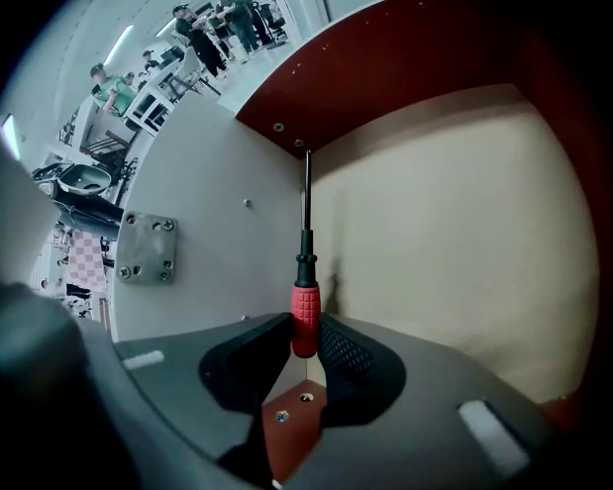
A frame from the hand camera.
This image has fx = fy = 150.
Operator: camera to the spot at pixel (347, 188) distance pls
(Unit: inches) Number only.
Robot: 5.2
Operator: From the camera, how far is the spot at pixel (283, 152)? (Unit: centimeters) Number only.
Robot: 16.2
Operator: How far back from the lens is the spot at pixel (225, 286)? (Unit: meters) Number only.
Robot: 0.106
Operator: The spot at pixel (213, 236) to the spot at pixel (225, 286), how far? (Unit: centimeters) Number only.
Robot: 4.0
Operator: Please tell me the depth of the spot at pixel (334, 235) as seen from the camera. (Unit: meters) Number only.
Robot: 0.139
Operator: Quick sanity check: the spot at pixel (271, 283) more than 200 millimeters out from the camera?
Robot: No.
